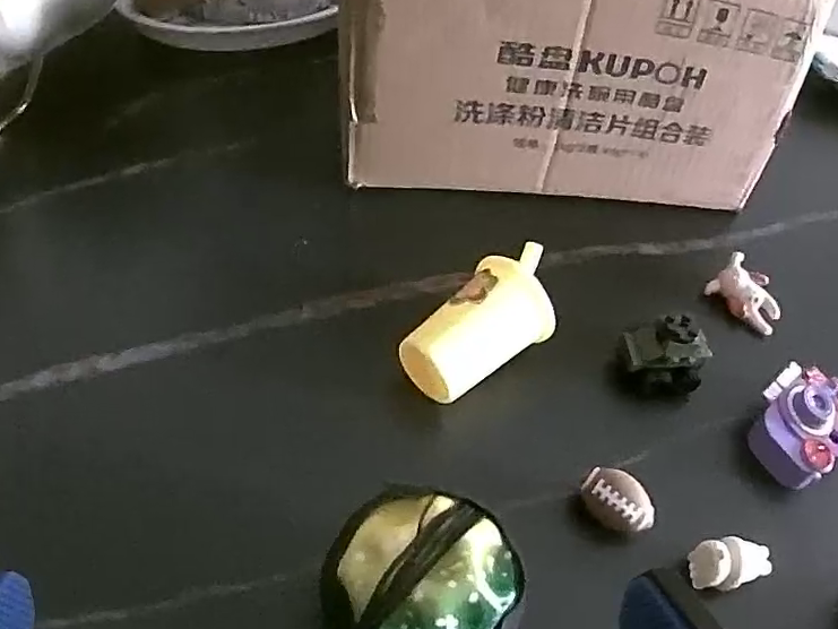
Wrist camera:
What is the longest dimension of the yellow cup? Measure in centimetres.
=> Around 6.4 centimetres
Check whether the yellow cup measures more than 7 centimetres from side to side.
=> No
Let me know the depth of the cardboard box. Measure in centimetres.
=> Around 26.3 centimetres
